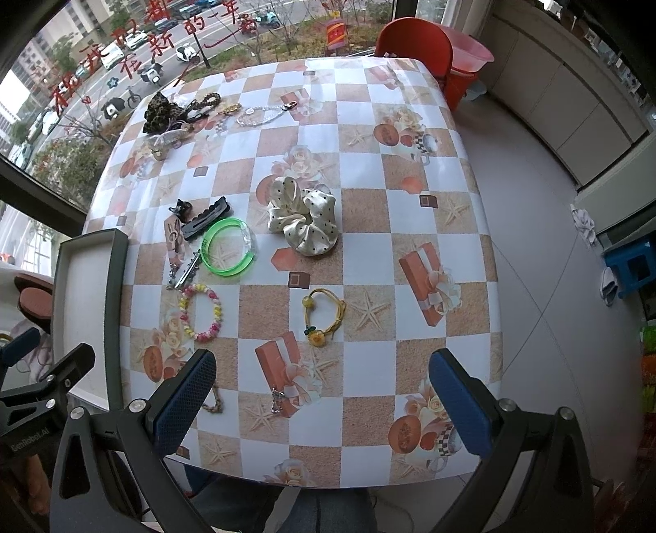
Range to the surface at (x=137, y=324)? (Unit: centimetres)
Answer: The depth is 30.2 cm.
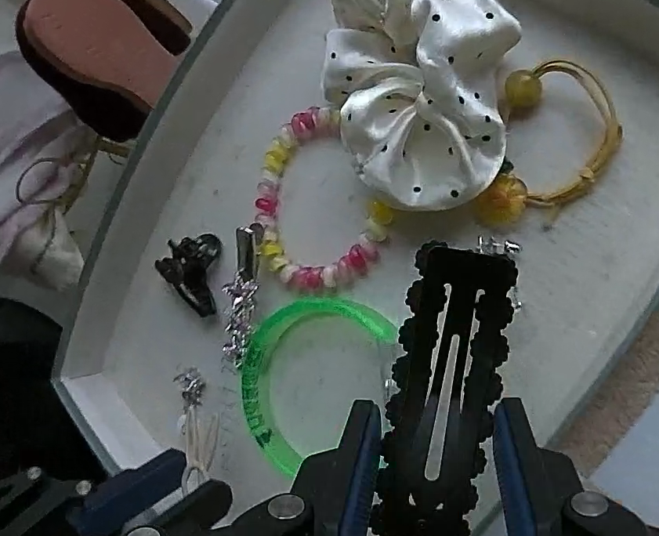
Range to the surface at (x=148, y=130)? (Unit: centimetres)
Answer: The depth is 21.1 cm.
